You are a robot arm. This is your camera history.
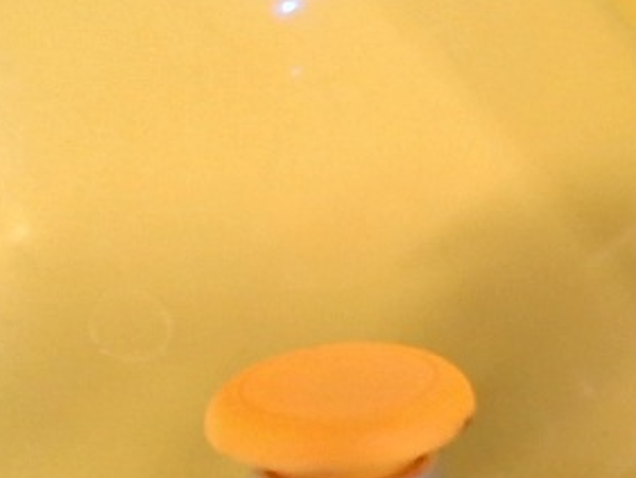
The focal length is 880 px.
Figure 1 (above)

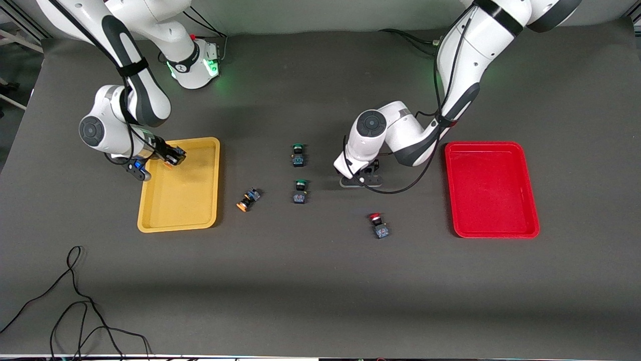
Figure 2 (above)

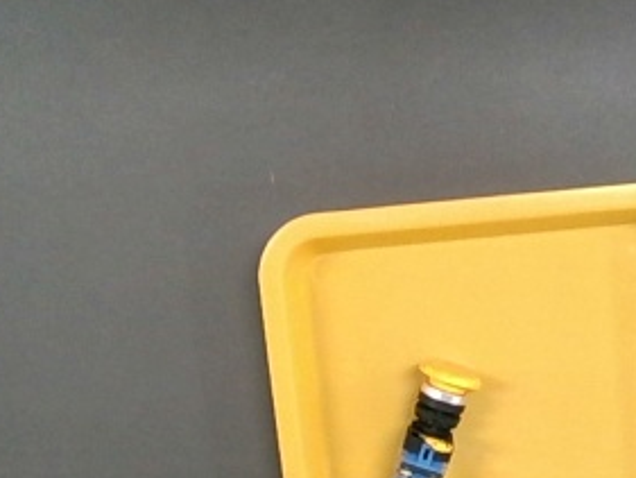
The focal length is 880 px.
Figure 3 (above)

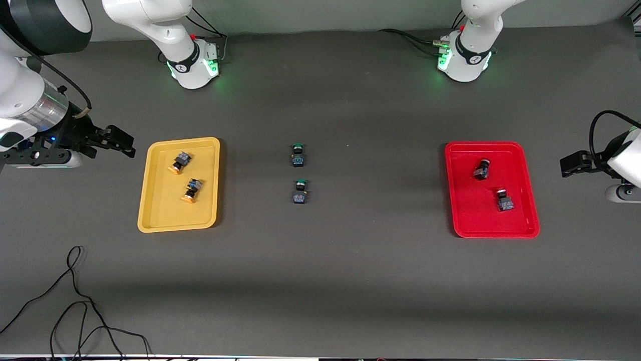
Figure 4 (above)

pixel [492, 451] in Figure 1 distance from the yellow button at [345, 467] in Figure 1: 0.075m.
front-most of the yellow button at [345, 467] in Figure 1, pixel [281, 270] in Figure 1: The yellow button at [345, 467] in Figure 1.
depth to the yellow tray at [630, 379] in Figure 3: 0.526m.
